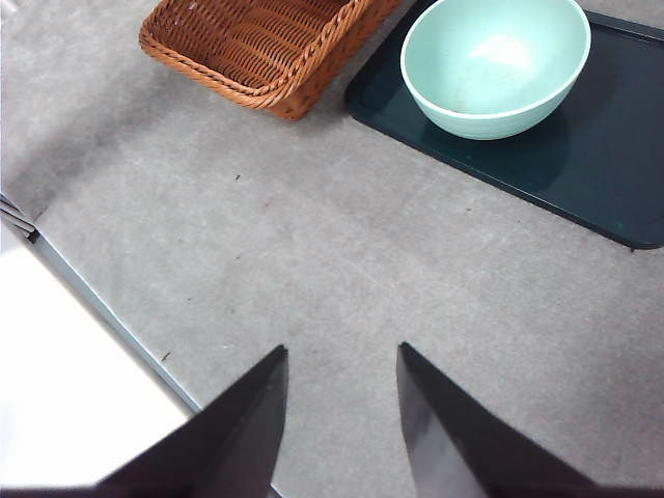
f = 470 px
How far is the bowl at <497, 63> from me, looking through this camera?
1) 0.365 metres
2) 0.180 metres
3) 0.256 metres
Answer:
1
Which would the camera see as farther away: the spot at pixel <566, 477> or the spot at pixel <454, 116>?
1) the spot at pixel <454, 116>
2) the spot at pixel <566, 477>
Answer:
1
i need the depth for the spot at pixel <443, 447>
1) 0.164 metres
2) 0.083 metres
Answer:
2
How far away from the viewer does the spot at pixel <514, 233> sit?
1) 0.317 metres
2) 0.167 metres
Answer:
1
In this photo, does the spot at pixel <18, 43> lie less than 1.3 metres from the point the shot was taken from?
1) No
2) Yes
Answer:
2
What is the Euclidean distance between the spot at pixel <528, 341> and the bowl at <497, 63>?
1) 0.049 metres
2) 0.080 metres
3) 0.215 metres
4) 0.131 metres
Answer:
3
